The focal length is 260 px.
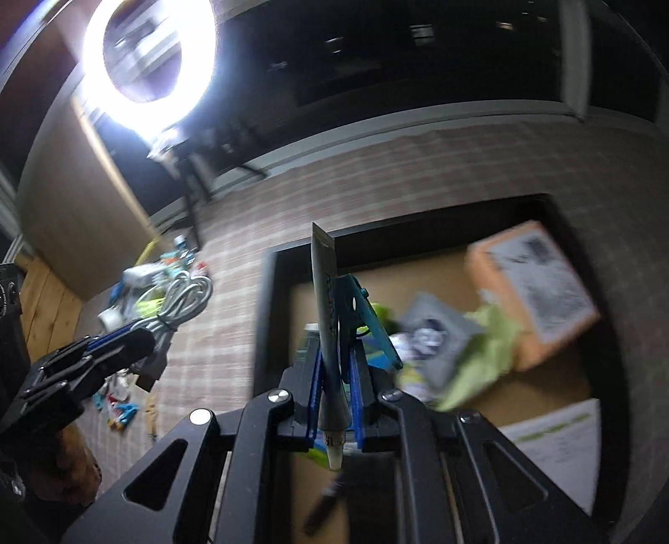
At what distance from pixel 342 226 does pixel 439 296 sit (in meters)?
0.153

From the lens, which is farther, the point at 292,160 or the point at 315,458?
the point at 292,160

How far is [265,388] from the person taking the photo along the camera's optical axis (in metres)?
0.199

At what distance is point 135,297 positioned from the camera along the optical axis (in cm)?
35.1

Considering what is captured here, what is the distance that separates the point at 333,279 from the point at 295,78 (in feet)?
1.360

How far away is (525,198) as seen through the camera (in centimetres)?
20.5

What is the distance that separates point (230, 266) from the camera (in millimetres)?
356

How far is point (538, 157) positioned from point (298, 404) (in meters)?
0.456

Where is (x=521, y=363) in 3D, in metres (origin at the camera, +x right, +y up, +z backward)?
(0.144, -0.066, -0.153)

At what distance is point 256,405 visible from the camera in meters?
0.072

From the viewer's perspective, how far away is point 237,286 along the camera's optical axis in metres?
0.330

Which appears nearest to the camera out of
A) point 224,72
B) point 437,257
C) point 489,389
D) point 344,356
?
point 344,356

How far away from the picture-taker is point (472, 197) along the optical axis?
0.282 meters

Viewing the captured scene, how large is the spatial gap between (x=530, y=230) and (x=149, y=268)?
52.6cm

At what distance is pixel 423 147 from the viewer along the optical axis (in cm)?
35.9

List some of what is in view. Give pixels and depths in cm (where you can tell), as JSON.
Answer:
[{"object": "container", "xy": [263, 301], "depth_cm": 24.1}, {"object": "grey tube", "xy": [328, 317], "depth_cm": 11.2}, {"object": "cable", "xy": [180, 301]}, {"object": "orange box", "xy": [531, 288], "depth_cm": 15.8}]

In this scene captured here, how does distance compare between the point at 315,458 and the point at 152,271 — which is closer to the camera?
the point at 315,458

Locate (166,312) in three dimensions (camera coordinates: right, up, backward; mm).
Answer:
(-106, -21, -136)
